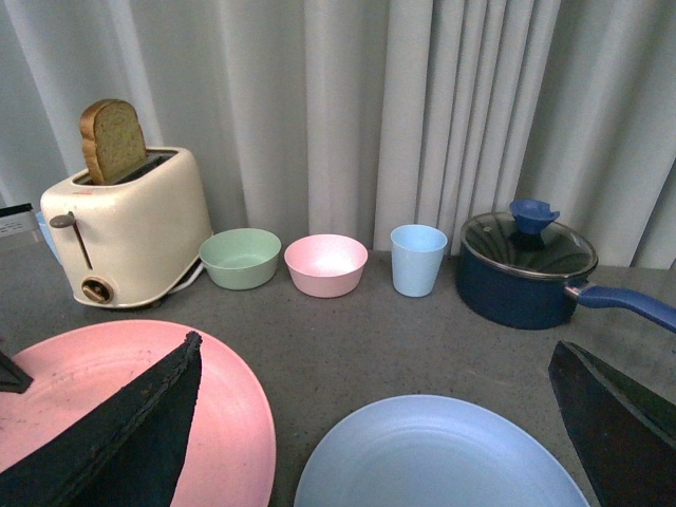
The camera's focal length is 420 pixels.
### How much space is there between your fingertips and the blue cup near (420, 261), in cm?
~44.9 centimeters

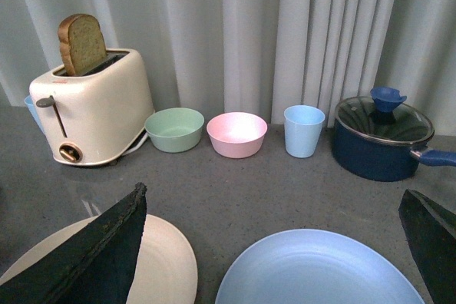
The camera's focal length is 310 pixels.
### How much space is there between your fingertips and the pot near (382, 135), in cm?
~44.5 centimeters

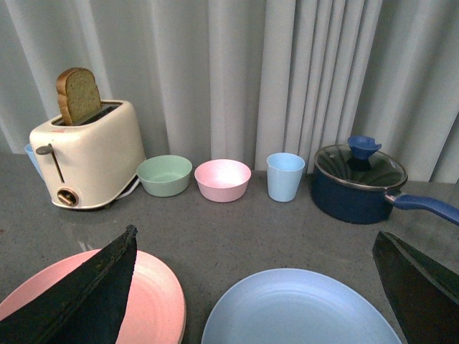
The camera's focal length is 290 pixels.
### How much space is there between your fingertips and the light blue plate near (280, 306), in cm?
~31.5 centimeters

